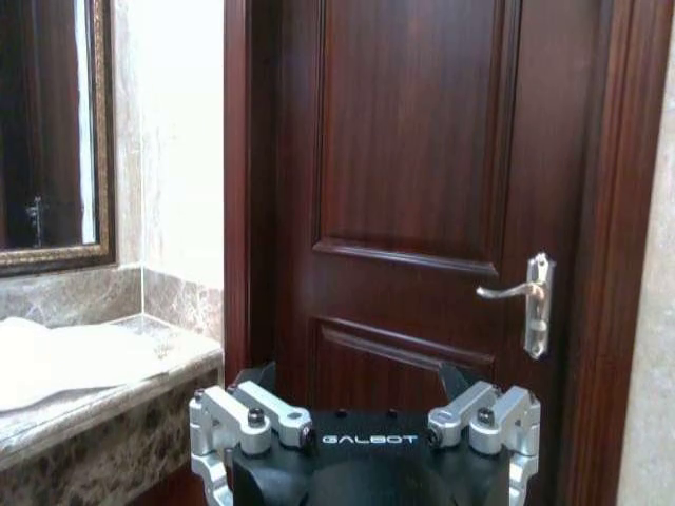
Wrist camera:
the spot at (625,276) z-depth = 49.5 cm
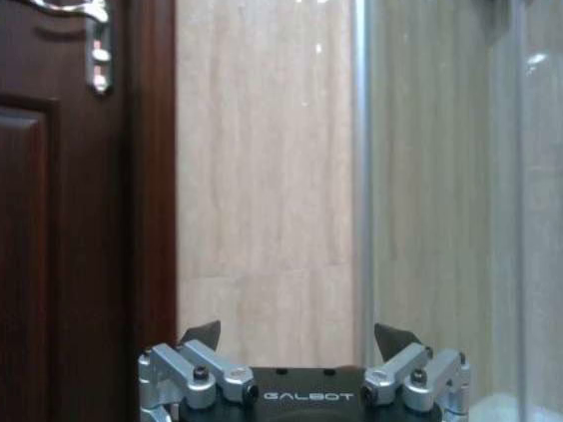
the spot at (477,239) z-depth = 131.7 cm
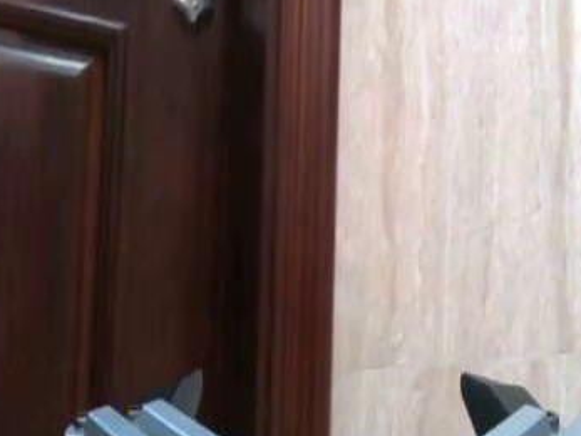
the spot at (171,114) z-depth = 61.5 cm
